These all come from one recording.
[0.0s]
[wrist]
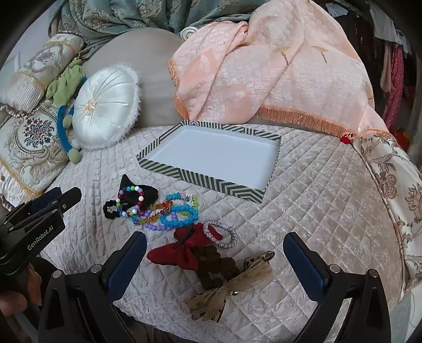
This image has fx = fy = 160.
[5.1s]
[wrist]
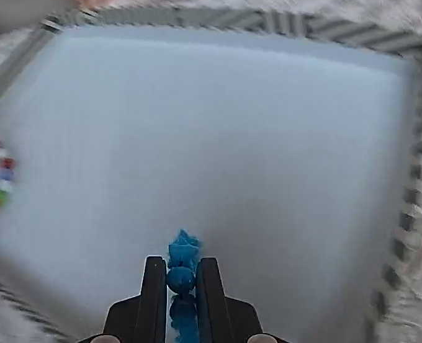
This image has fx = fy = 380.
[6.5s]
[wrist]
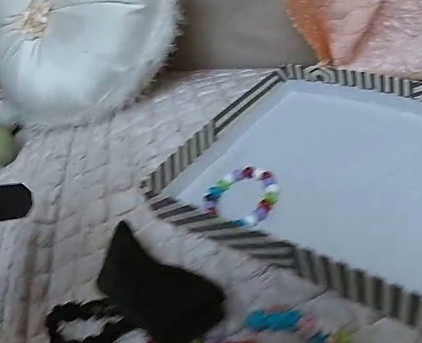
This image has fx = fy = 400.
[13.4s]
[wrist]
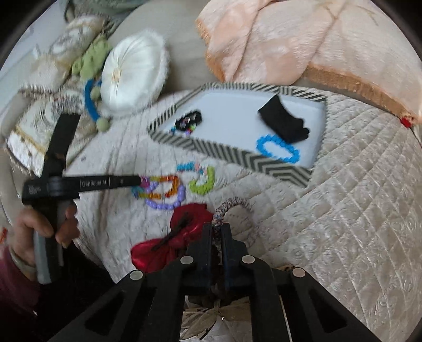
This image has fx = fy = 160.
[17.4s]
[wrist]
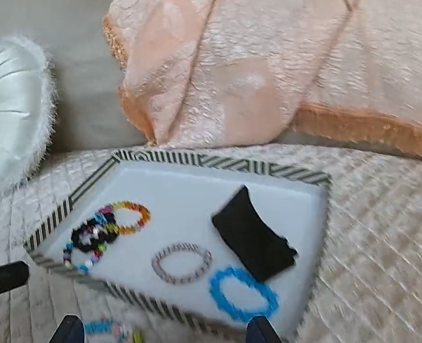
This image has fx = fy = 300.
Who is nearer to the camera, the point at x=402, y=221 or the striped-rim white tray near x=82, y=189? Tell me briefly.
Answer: The point at x=402, y=221 is nearer the lens.
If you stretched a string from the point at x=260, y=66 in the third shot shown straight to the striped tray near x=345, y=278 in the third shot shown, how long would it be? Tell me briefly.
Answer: Around 457 millimetres.
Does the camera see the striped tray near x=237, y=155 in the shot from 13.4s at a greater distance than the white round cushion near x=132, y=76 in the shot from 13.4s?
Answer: No
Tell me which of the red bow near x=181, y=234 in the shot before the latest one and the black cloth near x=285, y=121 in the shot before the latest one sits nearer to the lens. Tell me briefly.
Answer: It looks like the red bow is nearer.
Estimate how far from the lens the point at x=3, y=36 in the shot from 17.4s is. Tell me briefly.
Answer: Roughly 536 millimetres from the viewpoint.
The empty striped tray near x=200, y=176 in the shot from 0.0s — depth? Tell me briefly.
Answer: It's about 322 millimetres away.
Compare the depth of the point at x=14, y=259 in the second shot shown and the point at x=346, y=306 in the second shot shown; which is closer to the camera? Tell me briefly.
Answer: The point at x=346, y=306 in the second shot shown is closer to the camera.
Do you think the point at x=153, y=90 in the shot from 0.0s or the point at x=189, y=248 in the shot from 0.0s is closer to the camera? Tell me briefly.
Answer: That's the point at x=189, y=248 in the shot from 0.0s.
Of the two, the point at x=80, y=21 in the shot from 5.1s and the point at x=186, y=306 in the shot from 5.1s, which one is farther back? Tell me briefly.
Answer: The point at x=80, y=21 in the shot from 5.1s, it's more distant.
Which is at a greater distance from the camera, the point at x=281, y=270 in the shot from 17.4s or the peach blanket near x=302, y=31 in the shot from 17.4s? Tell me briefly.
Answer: The peach blanket near x=302, y=31 in the shot from 17.4s sits farther back.
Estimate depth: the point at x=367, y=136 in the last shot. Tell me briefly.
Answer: 448 millimetres.
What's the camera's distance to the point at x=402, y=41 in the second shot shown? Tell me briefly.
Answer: Maybe 204 millimetres.
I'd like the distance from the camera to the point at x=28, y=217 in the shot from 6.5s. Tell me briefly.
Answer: Estimated at 422 millimetres.
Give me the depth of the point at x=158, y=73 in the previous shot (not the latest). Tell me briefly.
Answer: That's 436 millimetres.
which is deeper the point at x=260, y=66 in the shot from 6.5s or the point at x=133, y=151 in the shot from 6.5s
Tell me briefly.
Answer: Looks like the point at x=260, y=66 in the shot from 6.5s.
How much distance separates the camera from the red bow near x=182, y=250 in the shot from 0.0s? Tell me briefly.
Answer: That's 191 millimetres.
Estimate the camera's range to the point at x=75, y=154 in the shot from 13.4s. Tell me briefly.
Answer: It's 512 millimetres away.
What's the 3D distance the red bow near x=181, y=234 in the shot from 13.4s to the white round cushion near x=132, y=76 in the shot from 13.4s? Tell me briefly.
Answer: About 582 millimetres.
